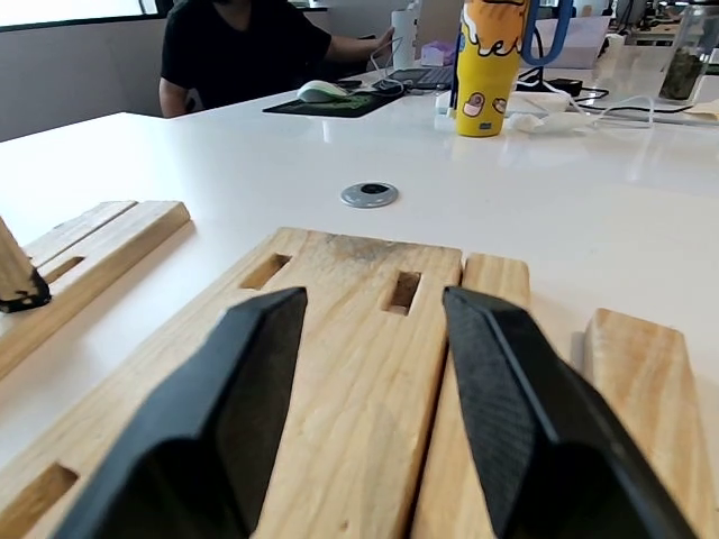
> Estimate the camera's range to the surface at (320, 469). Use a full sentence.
Along the camera's viewing axis, the surface at (320, 469) is 108 mm out.
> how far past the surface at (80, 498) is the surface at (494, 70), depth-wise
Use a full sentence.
Relative to the camera, the surface at (494, 70) is deeper than the surface at (80, 498) by 403 mm.
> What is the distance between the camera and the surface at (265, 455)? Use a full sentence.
From the lens, the surface at (265, 455) is about 72 mm away.
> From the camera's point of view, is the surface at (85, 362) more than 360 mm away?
no
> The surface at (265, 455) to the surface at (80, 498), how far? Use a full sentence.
The surface at (265, 455) and the surface at (80, 498) are 33 mm apart.
